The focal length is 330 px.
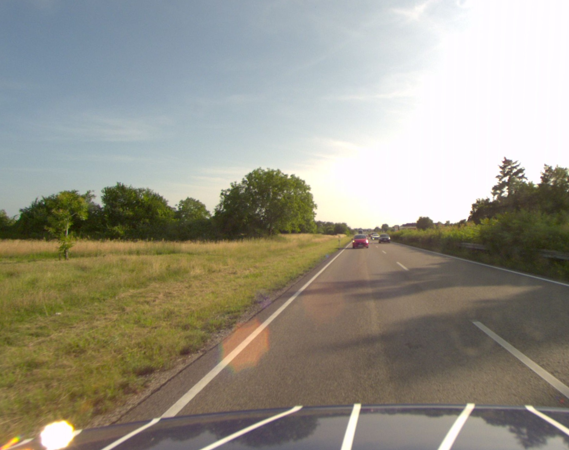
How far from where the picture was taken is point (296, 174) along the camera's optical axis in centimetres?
5051

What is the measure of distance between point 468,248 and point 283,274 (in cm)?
1273

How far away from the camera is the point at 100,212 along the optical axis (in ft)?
156

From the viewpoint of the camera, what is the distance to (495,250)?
45.0ft

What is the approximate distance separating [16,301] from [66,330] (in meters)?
4.12

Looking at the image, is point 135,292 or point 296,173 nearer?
point 135,292

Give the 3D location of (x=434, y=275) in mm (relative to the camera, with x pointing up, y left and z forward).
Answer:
(-1888, -5628, 11582)

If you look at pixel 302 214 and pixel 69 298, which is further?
pixel 302 214

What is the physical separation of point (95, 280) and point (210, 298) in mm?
5661

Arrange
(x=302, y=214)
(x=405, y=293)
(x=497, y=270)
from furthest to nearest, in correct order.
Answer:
(x=302, y=214)
(x=497, y=270)
(x=405, y=293)

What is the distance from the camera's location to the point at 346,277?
1242 cm

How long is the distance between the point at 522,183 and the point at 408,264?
55.7 meters

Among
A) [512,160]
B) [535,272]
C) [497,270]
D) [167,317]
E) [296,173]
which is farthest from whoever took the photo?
[512,160]

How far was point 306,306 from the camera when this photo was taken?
7900mm

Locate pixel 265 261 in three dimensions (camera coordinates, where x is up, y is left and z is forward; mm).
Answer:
(-2307, 942, 21792)

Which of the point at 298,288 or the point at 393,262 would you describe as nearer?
the point at 298,288

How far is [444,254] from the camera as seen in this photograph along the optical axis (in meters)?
21.9

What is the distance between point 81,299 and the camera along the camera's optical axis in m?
10.0

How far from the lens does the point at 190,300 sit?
9805 millimetres

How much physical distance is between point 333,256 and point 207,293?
14.5m

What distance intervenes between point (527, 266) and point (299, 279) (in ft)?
29.3

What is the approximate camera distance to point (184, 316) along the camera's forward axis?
7.56m

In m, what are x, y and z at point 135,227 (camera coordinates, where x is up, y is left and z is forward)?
(-0.49, 18.48, 49.09)
